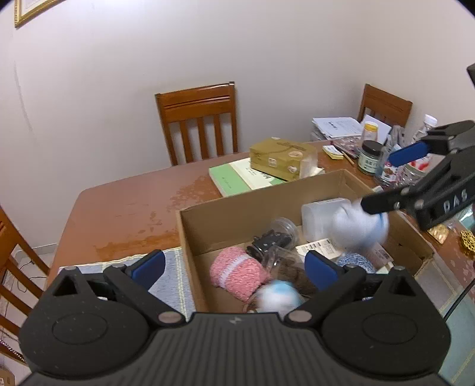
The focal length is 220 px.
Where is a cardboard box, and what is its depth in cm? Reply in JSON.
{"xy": [278, 157], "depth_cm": 40.9}
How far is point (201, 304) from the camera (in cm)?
18.8
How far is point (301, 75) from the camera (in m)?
0.94
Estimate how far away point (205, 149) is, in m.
1.02
